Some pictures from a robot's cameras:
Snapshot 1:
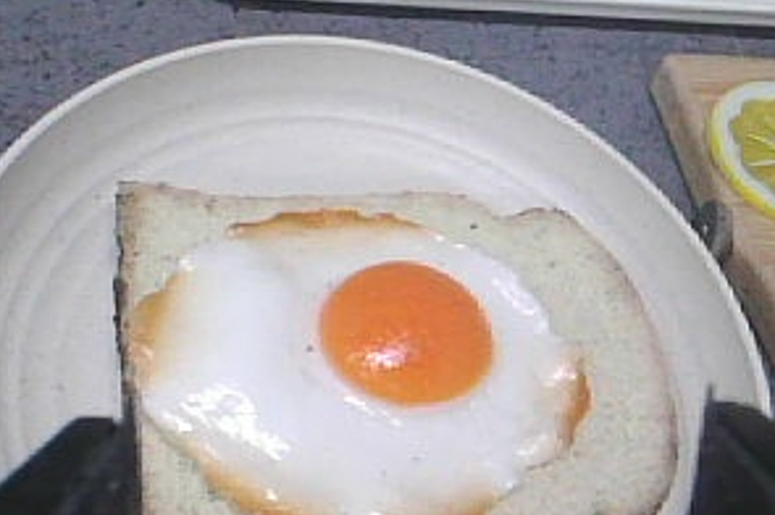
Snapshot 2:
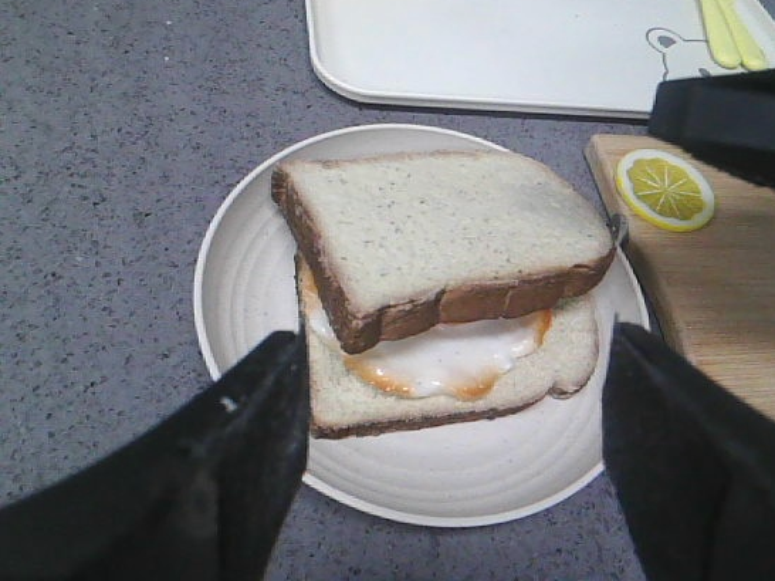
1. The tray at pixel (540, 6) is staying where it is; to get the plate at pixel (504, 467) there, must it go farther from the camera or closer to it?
Farther
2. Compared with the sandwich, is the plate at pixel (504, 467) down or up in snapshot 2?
Down
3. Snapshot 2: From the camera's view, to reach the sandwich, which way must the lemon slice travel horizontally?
Left
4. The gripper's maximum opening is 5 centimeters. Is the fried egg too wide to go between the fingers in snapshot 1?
Yes
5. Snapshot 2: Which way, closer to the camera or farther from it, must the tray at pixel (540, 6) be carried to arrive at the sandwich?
Closer
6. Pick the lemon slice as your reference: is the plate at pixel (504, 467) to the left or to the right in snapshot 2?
Left
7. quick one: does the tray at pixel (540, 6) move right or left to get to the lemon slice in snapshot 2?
Right
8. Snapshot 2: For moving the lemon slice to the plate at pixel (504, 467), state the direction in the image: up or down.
Down
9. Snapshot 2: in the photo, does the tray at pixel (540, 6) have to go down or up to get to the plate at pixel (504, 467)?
Down
